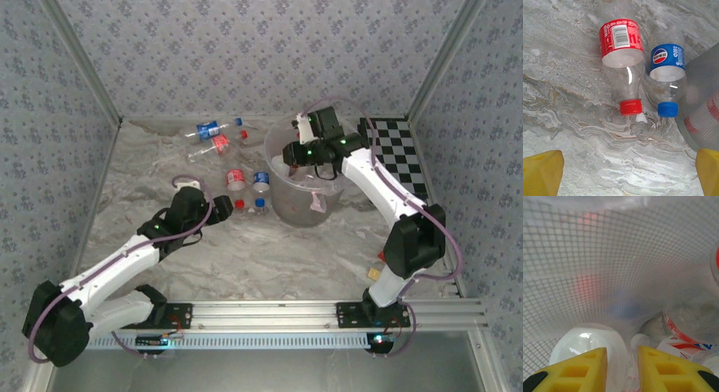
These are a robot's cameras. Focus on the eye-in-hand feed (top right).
Forward distance along the tool axis, fingertips to the red-labelled bottle located at (618, 41)?
[1] 0.152 metres [2] 0.089 metres
-> 1
Figure out whether the red-labelled bottle located at (618, 41) lies left or right of the hand.
[1] left [2] right
-> 1
From the wrist camera's point of view, how high or low is the red-labelled bottle located at (618, 41) relative to the gripper's aim?
[1] up by 0.049 metres [2] down by 0.049 metres
-> 1
